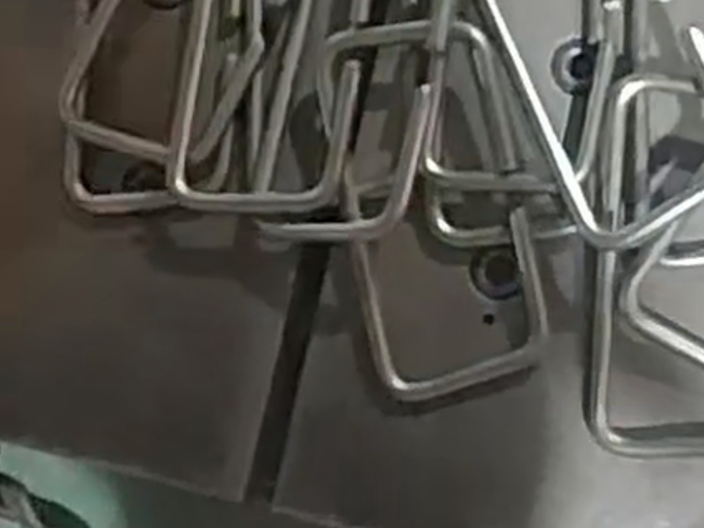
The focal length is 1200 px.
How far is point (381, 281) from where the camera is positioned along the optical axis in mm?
351

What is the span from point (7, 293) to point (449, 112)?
0.14 metres

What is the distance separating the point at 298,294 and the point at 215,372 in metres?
0.03

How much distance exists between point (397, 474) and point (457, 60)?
0.397ft

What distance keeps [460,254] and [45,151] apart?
0.420ft

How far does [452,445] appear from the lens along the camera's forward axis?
1.136ft

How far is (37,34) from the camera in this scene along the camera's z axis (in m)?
0.37

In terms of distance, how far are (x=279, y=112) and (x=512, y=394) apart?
0.11m

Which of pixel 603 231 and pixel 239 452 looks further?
pixel 239 452

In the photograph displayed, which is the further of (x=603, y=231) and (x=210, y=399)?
(x=210, y=399)

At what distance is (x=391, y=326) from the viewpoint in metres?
0.35

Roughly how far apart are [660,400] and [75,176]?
0.605ft

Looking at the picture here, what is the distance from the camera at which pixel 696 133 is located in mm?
334

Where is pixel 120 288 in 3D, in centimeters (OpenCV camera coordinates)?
(-6.9, 0.7, 36.9)

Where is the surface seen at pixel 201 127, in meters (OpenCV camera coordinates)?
(-0.044, -0.041, 0.361)

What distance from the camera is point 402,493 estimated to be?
34.6cm

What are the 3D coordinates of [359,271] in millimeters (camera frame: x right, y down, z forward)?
(2, 2, 347)

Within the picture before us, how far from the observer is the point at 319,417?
35.4cm

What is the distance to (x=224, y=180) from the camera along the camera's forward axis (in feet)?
1.19

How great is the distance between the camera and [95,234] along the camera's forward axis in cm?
37.0
